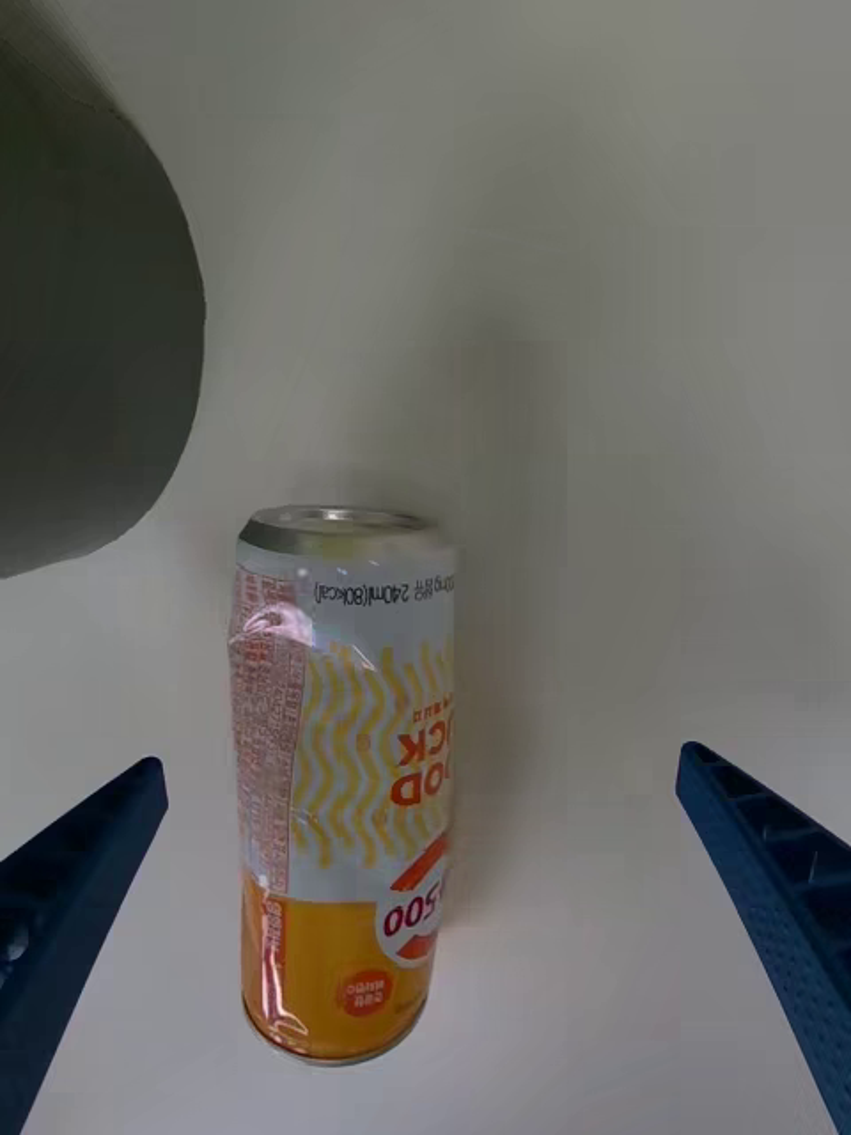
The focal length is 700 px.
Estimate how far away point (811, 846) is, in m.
0.117
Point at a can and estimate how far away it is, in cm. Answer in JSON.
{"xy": [348, 790], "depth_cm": 15.6}
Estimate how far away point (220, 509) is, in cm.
21.5
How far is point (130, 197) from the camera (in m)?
0.181
